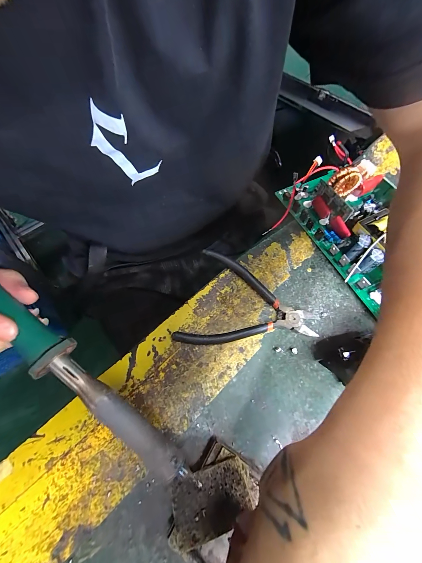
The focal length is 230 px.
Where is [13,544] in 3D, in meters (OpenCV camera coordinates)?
(-0.150, 0.200, 0.175)

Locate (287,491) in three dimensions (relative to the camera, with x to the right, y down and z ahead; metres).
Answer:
(0.034, 0.093, 0.102)

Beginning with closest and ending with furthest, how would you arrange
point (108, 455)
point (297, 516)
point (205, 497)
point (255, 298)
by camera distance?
point (297, 516), point (205, 497), point (108, 455), point (255, 298)

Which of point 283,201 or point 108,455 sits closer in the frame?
point 108,455

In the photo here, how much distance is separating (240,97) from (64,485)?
34.6cm

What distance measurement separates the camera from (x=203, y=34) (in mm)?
144

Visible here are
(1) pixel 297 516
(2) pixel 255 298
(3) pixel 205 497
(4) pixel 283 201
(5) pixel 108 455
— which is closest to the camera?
(1) pixel 297 516

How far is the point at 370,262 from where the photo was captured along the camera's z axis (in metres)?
0.245

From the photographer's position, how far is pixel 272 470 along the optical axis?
4.62 inches

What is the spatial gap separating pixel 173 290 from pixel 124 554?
274 millimetres

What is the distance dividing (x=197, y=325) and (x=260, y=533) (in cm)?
16.3

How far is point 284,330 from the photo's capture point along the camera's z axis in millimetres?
247

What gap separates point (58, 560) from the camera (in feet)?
0.567

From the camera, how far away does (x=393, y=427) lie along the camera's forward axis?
3.44 inches

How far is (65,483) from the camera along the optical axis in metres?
0.191

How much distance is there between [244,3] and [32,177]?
22.8 cm

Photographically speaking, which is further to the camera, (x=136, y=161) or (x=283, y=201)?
(x=283, y=201)

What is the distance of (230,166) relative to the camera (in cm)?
25.3

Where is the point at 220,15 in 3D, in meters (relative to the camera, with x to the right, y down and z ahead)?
(0.006, -0.158, 0.136)

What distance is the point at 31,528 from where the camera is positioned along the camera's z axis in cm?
17.9

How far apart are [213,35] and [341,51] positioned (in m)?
0.087

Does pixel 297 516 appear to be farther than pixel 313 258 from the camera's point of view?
No

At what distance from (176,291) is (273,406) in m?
0.216
